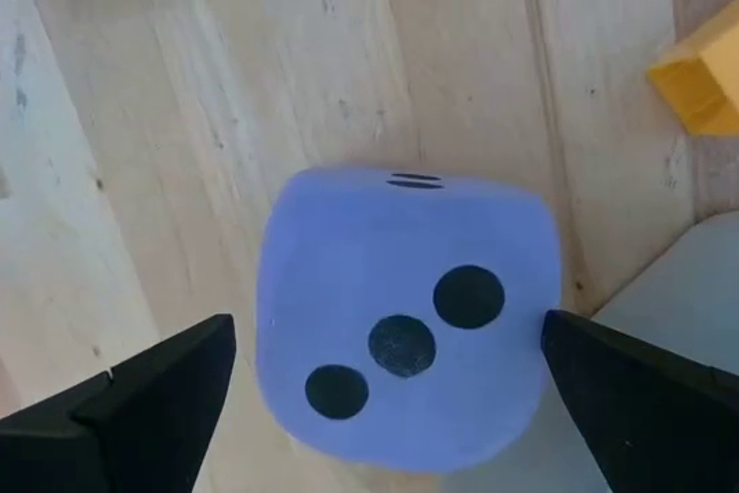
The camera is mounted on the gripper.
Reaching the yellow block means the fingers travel 10.3cm to the right, 5.8cm up and 4.4cm forward.
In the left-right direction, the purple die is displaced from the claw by 0.5cm to the right.
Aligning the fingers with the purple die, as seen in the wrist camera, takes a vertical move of 0.6cm down.
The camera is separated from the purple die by 11.1cm.
